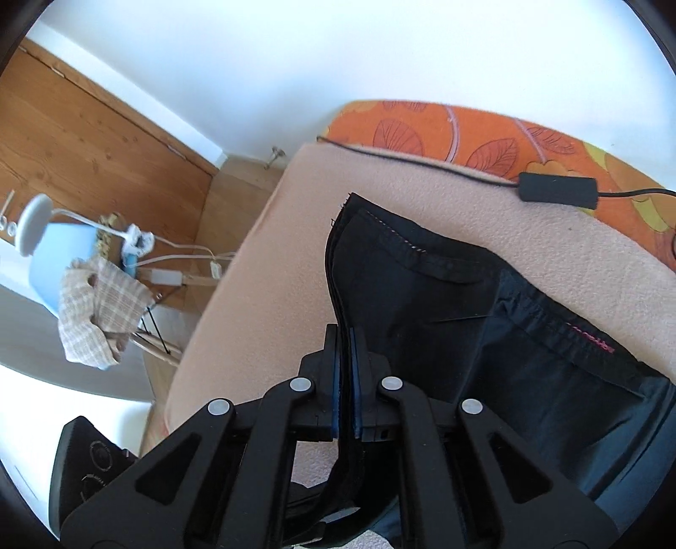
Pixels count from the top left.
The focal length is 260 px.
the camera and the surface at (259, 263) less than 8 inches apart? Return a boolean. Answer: false
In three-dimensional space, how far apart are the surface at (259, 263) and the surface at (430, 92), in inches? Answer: roughly 10.6 inches
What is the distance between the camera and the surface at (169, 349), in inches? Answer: roughly 27.5 inches
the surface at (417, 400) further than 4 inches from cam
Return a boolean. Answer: false
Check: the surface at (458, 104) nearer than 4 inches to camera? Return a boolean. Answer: false
